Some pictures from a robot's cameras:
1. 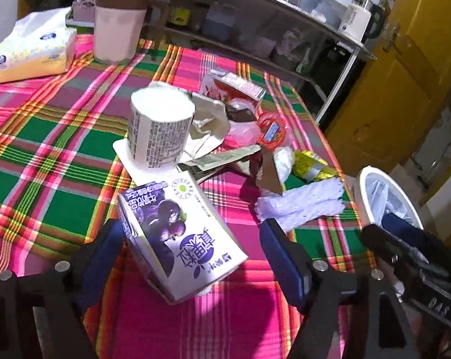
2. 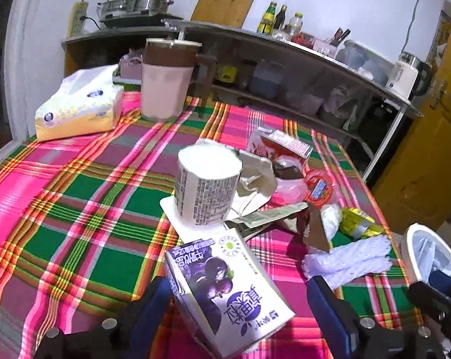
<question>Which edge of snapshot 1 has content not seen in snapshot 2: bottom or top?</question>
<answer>Bottom.</answer>
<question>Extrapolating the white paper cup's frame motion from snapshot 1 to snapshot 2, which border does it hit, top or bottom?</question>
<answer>Bottom.</answer>
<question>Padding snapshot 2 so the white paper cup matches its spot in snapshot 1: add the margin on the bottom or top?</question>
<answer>Bottom.</answer>
